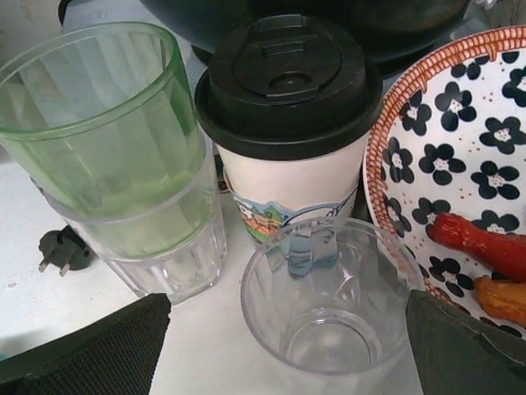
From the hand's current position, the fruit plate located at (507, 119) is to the right.
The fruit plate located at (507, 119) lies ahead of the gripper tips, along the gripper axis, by 0.147 metres.
